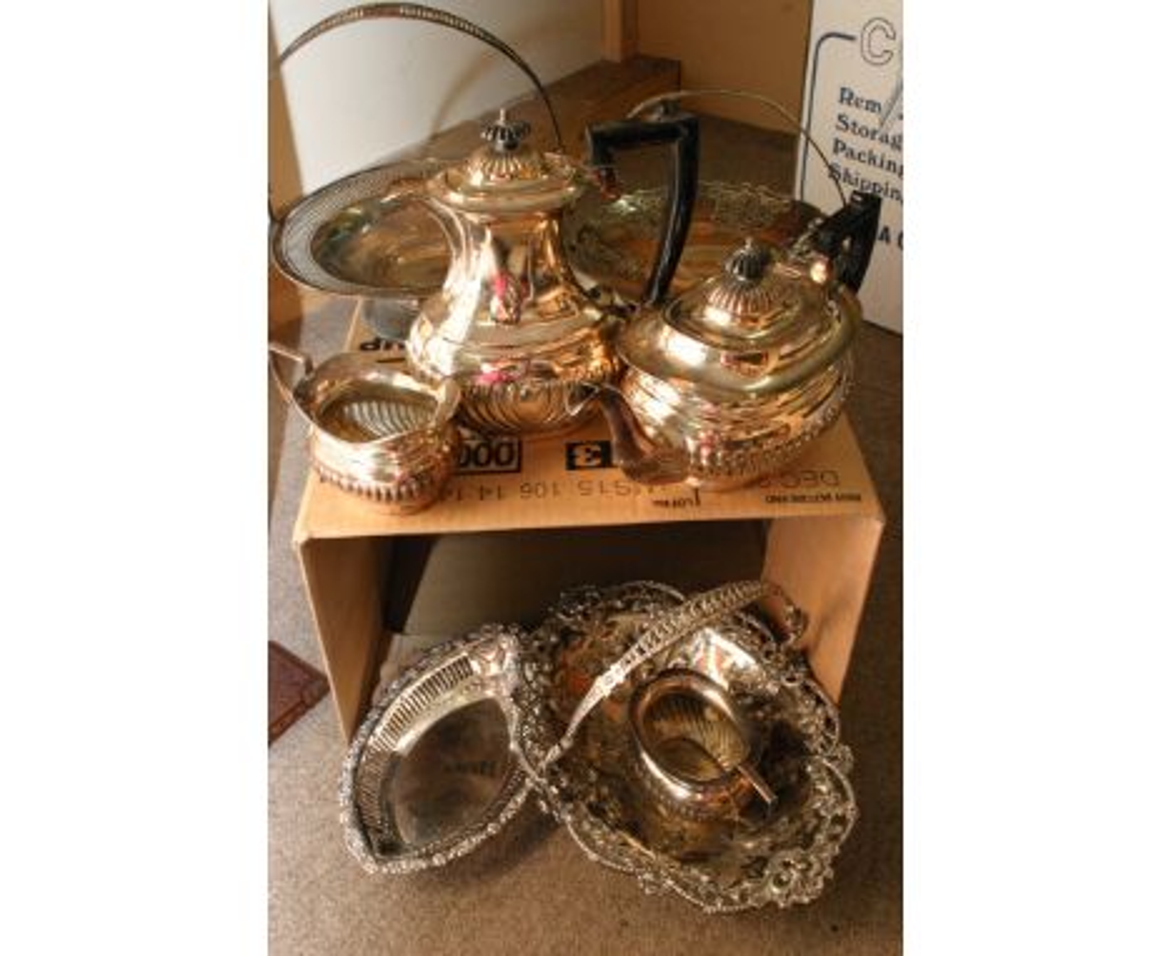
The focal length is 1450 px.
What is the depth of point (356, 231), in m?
1.17
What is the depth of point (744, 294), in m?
0.88
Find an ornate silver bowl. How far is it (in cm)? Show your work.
Location: (614, 757)
Opposite edges: (531, 634), (831, 872)
Size in pixels = √((831 − 531)² + (872 − 634)²) = 383 px
True size ≈ 26.8 cm
Distance from the camera = focal length × true size ÷ size in pixels = 1450 × 26.8 ÷ 383 = 101.5 cm
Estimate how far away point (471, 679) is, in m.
1.11
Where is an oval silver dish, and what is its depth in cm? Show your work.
Location: (436, 759)
Opposite edges: (381, 872), (501, 626)
Size in pixels = √((501 − 381)² + (872 − 626)²) = 274 px
True size ≈ 20.1 cm
Distance from the camera = focal length × true size ÷ size in pixels = 1450 × 20.1 ÷ 274 = 106.4 cm
